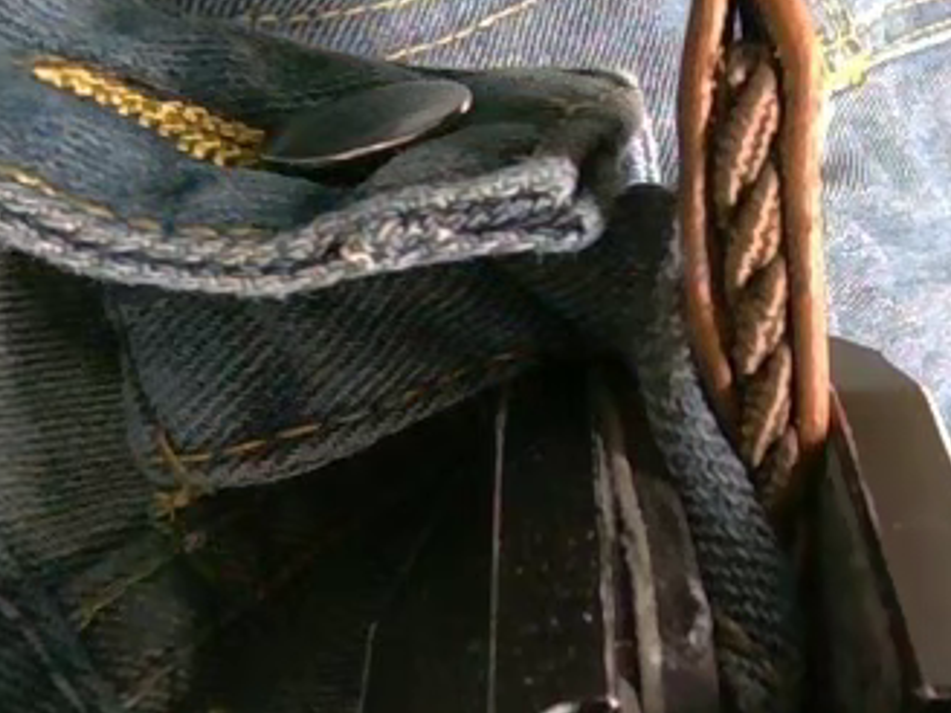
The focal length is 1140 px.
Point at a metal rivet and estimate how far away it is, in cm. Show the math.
Location: (389, 117)
Edges: (265, 151), (472, 95)
Apparent size = sqrt((472 - 265)^2 + (151 - 95)^2) = 214 px
Real size ≈ 1.6 cm
Distance = focal length * real size / apparent size = 1140 * 1.6 / 214 = 8.5 cm
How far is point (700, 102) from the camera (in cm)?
6.4
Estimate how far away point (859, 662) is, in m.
0.063
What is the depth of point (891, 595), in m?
0.061
